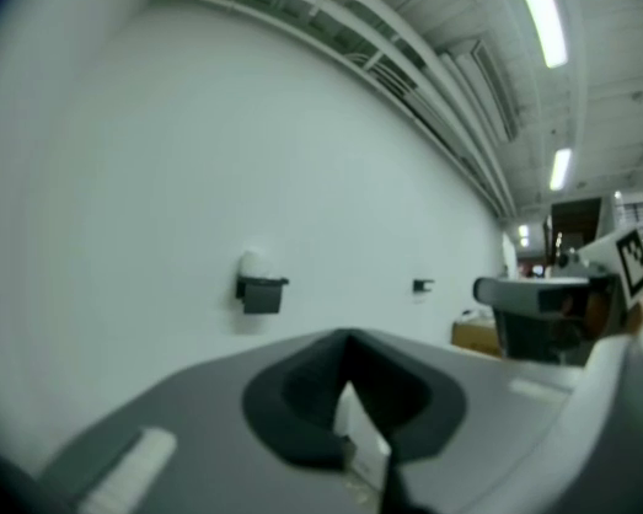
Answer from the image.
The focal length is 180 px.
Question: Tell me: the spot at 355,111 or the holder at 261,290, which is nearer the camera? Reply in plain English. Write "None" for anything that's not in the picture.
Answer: Looking at the spot at 355,111 and the holder at 261,290, what sits nearer the lens is the holder at 261,290.

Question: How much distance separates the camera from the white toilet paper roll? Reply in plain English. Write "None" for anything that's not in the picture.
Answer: The z-distance from the camera to the white toilet paper roll is 695 millimetres.

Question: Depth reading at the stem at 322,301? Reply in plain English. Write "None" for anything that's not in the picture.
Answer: None

